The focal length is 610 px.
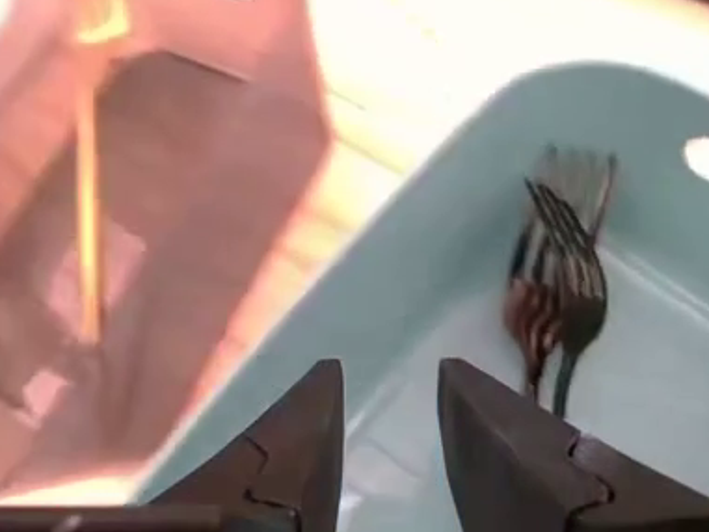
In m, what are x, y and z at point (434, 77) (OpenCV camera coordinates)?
(0.035, -0.083, 0.270)

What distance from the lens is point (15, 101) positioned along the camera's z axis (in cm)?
30.7

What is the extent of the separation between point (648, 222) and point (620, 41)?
9.6cm

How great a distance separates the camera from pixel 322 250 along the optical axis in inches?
9.86

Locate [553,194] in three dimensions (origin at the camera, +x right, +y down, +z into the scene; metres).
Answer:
(0.066, -0.024, 0.201)

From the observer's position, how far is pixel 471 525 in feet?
0.293

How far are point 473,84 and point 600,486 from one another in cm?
22.7

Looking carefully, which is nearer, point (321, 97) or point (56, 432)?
point (56, 432)

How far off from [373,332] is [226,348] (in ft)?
0.240

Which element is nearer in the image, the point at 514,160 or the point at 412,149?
the point at 514,160

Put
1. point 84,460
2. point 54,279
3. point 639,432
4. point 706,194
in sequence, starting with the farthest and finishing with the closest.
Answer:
1. point 54,279
2. point 84,460
3. point 639,432
4. point 706,194

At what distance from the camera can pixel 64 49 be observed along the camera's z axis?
314 millimetres

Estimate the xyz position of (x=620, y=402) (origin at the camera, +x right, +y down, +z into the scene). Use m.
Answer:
(0.092, 0.047, 0.209)

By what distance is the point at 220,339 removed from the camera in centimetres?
24.5

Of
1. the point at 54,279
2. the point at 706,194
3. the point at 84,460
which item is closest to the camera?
the point at 706,194

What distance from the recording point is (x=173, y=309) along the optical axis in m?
0.252

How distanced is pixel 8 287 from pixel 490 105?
0.226 m

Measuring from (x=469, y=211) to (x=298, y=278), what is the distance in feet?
0.268

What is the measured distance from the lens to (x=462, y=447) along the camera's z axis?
9.3 cm

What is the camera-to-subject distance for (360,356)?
0.201 metres

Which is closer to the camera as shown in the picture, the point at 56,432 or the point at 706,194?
the point at 706,194

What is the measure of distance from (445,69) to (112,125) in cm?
16.0

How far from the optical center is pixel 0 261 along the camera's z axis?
0.276 metres
